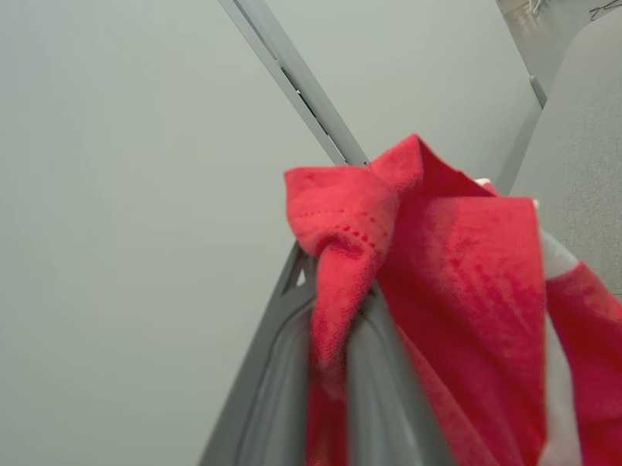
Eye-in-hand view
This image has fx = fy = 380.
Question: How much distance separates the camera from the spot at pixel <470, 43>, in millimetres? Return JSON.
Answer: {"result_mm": 1102}

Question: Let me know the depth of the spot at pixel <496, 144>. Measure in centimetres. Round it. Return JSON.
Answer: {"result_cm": 112}

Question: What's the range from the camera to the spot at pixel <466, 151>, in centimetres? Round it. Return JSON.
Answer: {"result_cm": 101}

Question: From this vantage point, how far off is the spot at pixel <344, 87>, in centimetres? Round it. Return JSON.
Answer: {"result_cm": 76}

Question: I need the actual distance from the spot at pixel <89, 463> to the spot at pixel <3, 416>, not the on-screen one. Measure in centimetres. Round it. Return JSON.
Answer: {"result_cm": 11}

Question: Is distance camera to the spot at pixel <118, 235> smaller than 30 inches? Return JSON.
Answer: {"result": true}

